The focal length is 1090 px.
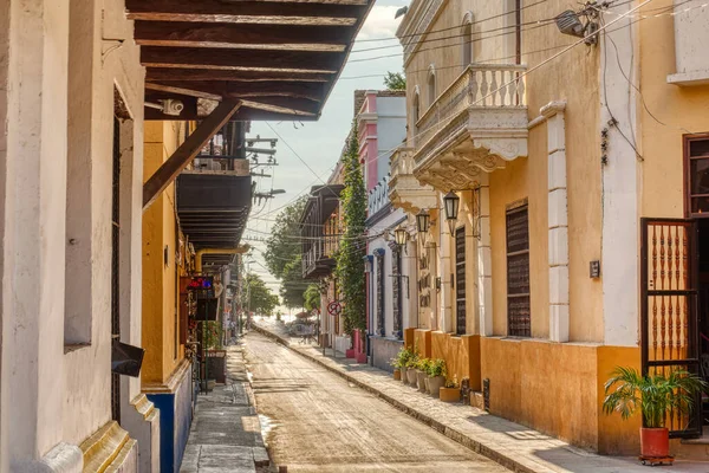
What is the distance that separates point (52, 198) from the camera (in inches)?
158

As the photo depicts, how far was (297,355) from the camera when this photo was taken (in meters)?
53.0

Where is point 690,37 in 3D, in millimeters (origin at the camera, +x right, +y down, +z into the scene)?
(3877, -2296, 12578)

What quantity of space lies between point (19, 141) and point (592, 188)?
11.0 m

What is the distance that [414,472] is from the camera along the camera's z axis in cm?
1266

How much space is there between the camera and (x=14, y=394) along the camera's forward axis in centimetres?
362

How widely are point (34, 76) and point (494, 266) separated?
16.0m

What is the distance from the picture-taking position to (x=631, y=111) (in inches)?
511

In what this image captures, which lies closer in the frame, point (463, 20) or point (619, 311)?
point (619, 311)

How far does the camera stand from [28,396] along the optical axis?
3664mm

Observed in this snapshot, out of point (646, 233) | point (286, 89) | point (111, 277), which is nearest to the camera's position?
point (111, 277)

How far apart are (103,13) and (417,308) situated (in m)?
23.3

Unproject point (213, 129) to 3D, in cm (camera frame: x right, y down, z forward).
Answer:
(-122, -92, 942)

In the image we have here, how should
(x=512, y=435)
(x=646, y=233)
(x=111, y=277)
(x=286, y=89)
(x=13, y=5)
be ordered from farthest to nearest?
(x=512, y=435) > (x=646, y=233) > (x=286, y=89) > (x=111, y=277) > (x=13, y=5)

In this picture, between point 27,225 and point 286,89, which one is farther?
point 286,89

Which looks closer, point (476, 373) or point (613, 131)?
point (613, 131)

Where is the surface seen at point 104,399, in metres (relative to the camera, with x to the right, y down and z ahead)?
(-1.37, 0.89, 5.98)

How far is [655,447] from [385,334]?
2447 cm

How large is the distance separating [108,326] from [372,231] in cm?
3258

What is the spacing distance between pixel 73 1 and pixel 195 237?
55.6ft

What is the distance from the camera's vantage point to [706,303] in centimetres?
1499

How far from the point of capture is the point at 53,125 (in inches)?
157

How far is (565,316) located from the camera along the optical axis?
14.8m
